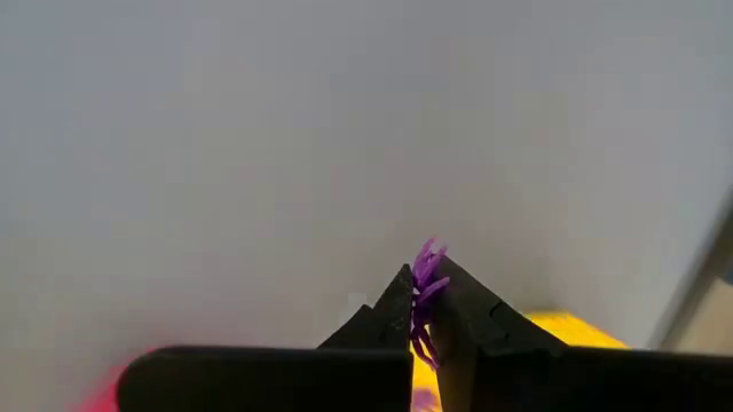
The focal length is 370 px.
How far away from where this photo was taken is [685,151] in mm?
207

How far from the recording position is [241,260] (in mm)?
198

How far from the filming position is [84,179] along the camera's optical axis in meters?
0.175

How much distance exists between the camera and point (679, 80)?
0.631ft

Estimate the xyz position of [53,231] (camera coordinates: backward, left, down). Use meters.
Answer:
(-0.181, 0.157, 0.011)

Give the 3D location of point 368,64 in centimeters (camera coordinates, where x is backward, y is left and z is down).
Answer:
(-17.2, 0.1, -6.8)

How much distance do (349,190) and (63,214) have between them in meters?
0.141

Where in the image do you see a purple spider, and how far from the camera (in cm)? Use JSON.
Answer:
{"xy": [426, 272], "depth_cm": 9.2}

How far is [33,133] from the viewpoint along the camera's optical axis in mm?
166

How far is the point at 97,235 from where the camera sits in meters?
0.185

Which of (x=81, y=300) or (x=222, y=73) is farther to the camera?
(x=81, y=300)

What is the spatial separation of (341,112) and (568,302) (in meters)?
0.184

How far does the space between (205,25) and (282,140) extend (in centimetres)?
5.8

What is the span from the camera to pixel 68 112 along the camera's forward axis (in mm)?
165

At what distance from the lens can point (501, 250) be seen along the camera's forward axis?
215 millimetres

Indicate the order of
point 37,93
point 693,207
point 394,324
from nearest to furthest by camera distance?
point 394,324, point 37,93, point 693,207

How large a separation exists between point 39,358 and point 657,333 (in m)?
0.385

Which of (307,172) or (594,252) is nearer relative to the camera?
(307,172)
